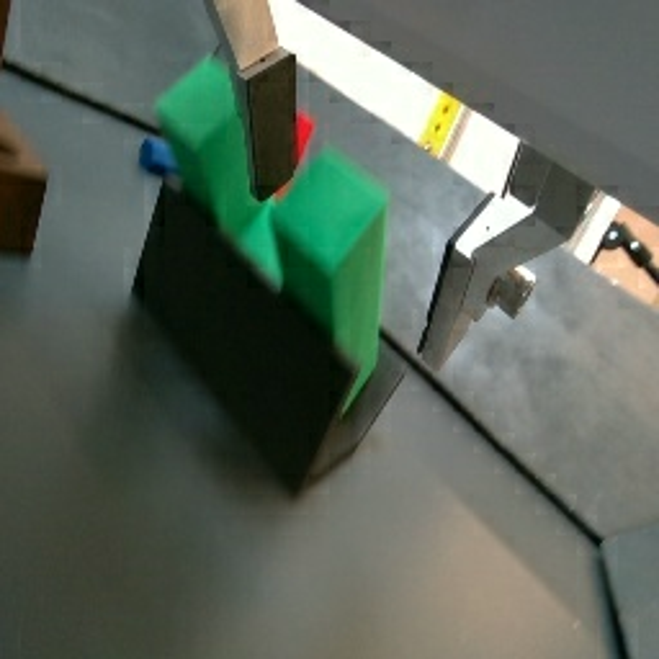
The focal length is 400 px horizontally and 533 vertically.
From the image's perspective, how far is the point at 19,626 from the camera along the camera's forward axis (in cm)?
8.6

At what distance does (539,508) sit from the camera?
303 millimetres

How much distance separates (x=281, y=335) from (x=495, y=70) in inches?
4.40

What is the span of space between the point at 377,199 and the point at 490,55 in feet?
0.242

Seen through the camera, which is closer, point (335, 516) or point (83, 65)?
point (335, 516)

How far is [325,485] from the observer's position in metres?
0.180

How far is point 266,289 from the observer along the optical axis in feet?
0.542

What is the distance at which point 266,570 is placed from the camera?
0.428ft

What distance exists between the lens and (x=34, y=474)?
11.1 cm

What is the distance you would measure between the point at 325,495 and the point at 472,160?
490 millimetres

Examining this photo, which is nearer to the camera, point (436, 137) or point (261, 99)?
point (261, 99)

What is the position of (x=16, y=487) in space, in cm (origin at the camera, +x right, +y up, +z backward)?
(-8.1, -3.1, -10.6)

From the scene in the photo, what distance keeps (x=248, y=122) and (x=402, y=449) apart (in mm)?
170

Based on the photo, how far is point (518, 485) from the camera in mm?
311

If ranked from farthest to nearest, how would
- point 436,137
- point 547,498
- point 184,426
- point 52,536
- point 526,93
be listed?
point 436,137 → point 547,498 → point 184,426 → point 52,536 → point 526,93

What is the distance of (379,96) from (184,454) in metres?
0.555

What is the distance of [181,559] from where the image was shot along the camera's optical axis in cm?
11.7

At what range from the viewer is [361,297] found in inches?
6.17

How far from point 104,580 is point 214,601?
0.029 metres

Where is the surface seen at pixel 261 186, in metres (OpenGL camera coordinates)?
(-0.023, 0.041, -0.152)

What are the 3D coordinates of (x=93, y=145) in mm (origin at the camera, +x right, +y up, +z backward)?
(-193, 119, -338)

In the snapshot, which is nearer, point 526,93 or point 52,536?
point 526,93

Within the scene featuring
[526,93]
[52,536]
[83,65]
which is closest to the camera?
[526,93]
